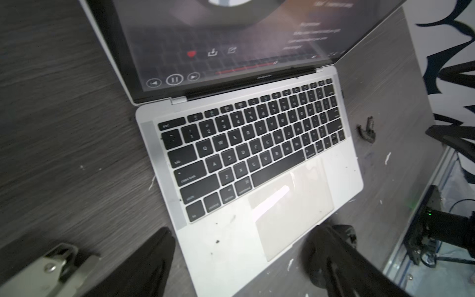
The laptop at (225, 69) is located 14 cm from the end effector's fingertips.
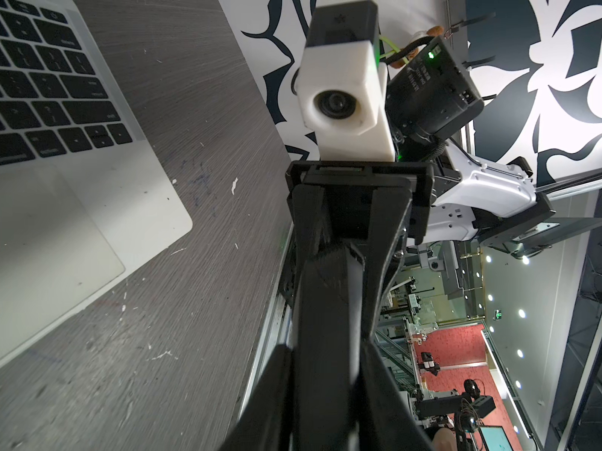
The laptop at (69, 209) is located 21 cm from the end effector's fingertips.
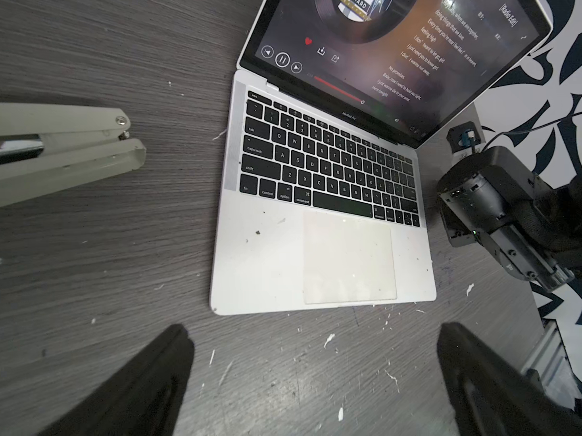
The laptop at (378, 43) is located 27 cm from the end effector's fingertips.
